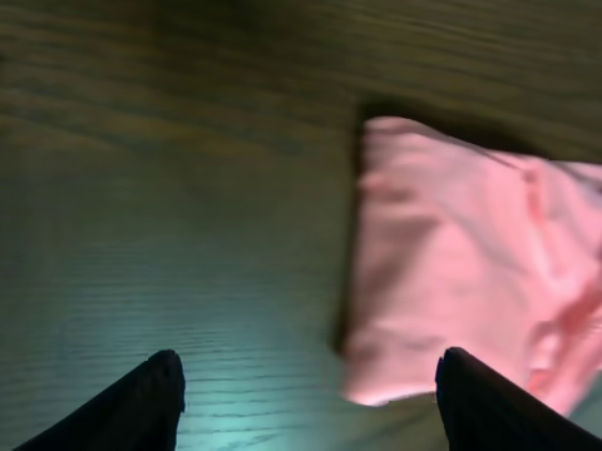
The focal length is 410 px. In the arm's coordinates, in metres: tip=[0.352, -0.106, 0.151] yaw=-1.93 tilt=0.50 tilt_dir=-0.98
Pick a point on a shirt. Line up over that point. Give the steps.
Shirt: pixel (497, 262)
Where the gripper would land: (228, 267)
Error right in the picture ≈ 0.192 m
Error up in the picture ≈ -0.002 m
Picture right, in the arm's axes = (cos(yaw), sin(yaw)) = (cos(-1.93), sin(-1.93)) = (-0.352, -0.936)
Picture up, in the arm's axes = (-sin(yaw), cos(yaw)) = (0.936, -0.352)
Move = error right × picture right + error up × picture up = 0.192 × (-0.352, -0.936) + (-0.002) × (0.936, -0.352) = (-0.069, -0.179) m
New position = tip + move = (0.352, -0.106) + (-0.069, -0.179) = (0.283, -0.285) m
Distance to move = √((-0.069)² + (-0.179)²) = 0.192 m
Already lined up (within 0.02 m)? 0.192 ≥ 0.02, so no
